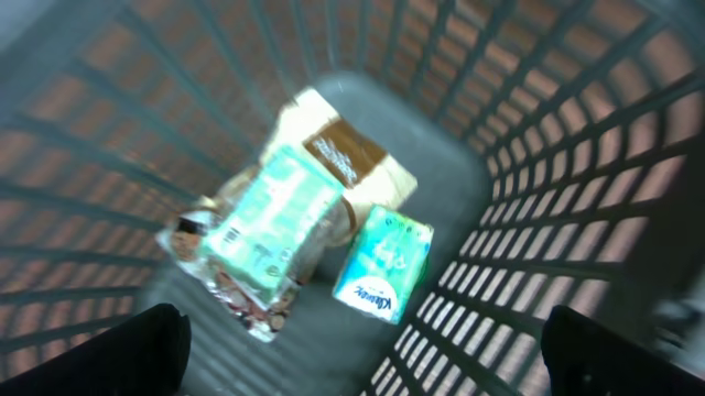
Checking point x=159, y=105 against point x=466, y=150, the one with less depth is point x=159, y=105.
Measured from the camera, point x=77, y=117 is 0.193 meters away.
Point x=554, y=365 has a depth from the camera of 0.089 meters.
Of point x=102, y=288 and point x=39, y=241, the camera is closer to point x=39, y=241.
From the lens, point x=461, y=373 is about 0.215 meters away.
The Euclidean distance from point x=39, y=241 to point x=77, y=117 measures 0.089 meters.
